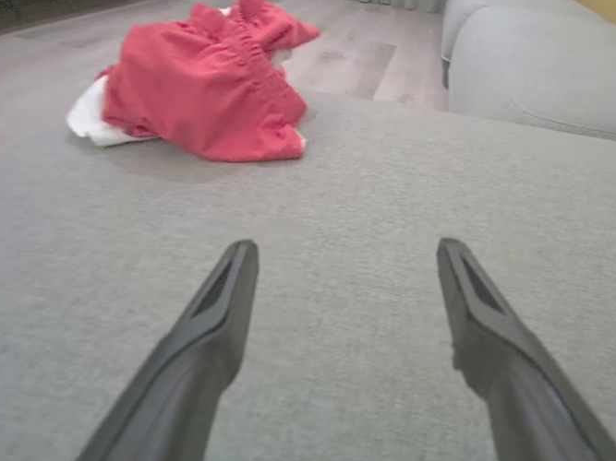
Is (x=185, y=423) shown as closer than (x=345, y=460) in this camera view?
Yes

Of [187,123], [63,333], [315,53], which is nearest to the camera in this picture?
[63,333]

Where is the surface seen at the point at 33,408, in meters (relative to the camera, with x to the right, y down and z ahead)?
(-0.106, 0.069, 0.183)

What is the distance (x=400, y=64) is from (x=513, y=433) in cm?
213.5

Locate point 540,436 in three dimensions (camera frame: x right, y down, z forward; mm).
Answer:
(32, 29, 60)

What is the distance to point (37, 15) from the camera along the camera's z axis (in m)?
2.165

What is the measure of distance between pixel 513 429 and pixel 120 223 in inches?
9.64

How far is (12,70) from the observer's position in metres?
1.539

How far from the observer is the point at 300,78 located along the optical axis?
169.5cm

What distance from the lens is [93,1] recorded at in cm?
253.0

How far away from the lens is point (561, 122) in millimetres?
595

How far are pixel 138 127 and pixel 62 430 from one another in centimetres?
22.2

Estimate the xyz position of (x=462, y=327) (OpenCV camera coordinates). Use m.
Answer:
(0.029, 0.019, 0.084)

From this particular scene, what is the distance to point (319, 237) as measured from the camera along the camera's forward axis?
258 millimetres

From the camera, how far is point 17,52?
5.591 feet

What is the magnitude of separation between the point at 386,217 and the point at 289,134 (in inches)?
3.97

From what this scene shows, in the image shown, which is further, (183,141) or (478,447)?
(183,141)

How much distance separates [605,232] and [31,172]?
0.378 m

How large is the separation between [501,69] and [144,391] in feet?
2.854

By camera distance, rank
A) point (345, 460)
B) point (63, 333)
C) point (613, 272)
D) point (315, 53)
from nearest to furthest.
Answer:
point (345, 460), point (63, 333), point (613, 272), point (315, 53)

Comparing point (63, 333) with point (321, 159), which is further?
point (321, 159)

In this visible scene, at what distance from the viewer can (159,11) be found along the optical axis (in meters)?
2.452

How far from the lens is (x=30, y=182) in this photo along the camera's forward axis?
0.994 feet
